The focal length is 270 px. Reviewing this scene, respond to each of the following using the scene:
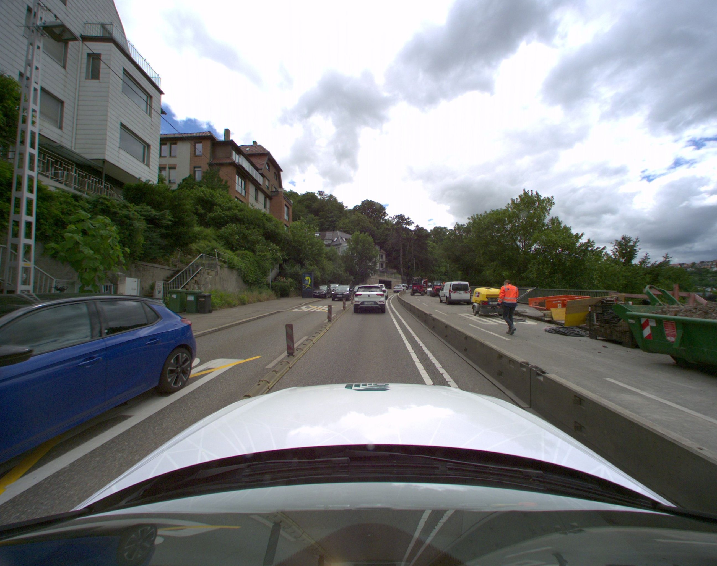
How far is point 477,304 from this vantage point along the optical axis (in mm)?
13230

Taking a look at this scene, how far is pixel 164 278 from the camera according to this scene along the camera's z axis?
15.1m

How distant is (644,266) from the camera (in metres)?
25.3

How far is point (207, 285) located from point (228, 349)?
1241cm

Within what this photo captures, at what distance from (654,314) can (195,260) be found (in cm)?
2191

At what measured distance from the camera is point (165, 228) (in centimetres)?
1409

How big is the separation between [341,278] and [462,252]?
94.8 ft

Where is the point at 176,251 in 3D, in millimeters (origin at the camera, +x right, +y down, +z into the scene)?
(-11470, -1794, 16465)

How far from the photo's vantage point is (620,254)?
2240 centimetres

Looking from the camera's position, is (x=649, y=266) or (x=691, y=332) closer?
(x=691, y=332)

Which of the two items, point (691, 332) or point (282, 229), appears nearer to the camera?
point (691, 332)

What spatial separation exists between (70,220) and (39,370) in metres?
9.18

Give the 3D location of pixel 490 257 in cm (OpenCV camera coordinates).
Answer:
(1158, -219, 2455)

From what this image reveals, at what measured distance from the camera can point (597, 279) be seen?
22.4 meters

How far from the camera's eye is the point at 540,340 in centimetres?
744

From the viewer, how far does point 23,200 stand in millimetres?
7096

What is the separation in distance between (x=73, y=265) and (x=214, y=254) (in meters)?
9.64

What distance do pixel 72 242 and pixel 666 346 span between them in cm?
1495

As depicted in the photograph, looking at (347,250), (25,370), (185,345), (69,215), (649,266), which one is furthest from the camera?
(347,250)

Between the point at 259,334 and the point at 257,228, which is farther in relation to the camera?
the point at 257,228

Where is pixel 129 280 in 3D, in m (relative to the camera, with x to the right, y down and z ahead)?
(-9.37, -0.06, 10.76)

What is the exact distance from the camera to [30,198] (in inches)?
276

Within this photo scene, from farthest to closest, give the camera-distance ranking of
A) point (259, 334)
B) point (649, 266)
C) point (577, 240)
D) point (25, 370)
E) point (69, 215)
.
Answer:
point (649, 266) > point (577, 240) > point (69, 215) > point (259, 334) > point (25, 370)
